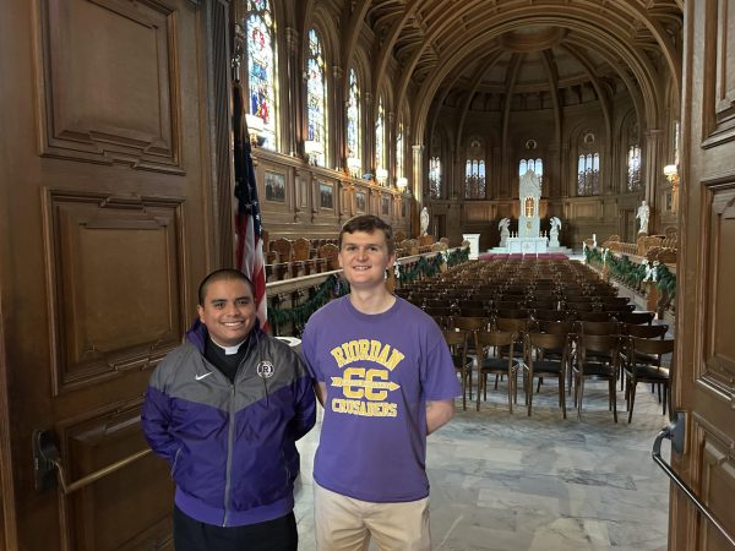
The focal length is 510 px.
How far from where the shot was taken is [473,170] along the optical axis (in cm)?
3183

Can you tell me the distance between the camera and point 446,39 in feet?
76.2

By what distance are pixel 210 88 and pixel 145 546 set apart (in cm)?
209

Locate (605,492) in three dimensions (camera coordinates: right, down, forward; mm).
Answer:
(1557, 1421, 3334)

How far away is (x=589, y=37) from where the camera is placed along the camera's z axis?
23.9 metres

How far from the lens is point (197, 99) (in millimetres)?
2365

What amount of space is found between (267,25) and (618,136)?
893 inches

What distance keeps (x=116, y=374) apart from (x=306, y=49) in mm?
13606

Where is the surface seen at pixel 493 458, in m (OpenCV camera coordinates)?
(0.96, 1.40, 3.90)

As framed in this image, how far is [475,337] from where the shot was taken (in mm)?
5098

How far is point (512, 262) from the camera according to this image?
17.8 m

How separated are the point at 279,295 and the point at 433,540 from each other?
5.08 metres

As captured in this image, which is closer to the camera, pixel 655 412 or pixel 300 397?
pixel 300 397

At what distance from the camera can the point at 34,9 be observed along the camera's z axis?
1632 mm

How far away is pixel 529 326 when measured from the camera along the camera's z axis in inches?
219

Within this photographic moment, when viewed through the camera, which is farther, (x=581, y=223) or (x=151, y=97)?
(x=581, y=223)

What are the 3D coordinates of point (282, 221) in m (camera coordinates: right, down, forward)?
(-2.17, -1.39, 12.99)

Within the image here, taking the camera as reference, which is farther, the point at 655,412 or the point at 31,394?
the point at 655,412

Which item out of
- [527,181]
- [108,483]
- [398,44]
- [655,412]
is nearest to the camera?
[108,483]

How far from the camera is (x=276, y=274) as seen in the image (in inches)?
320

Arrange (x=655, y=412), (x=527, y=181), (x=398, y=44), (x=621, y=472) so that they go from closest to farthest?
(x=621, y=472), (x=655, y=412), (x=398, y=44), (x=527, y=181)

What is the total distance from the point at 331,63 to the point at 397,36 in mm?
4309

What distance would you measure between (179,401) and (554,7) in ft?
80.7
